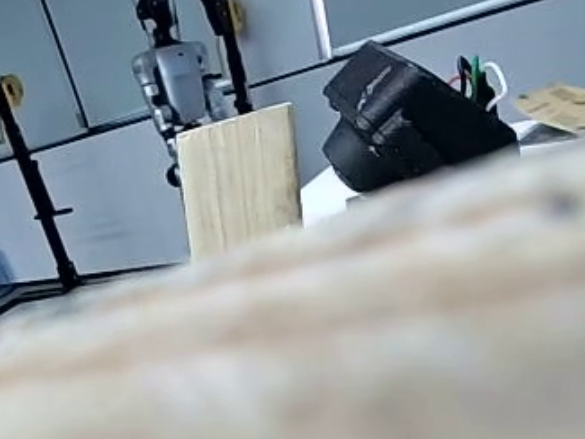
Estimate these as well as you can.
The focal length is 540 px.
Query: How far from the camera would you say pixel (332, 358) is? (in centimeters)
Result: 6.8 cm
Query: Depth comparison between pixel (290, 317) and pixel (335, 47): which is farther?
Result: pixel (335, 47)
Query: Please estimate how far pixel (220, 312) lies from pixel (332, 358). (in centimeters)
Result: 1.6 cm
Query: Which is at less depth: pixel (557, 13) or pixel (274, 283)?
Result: pixel (274, 283)
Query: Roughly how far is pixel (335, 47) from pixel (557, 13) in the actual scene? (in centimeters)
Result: 77.7 cm
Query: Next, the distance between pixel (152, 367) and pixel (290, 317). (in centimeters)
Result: 2.0 cm
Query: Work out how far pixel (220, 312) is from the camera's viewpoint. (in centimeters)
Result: 7.3 cm
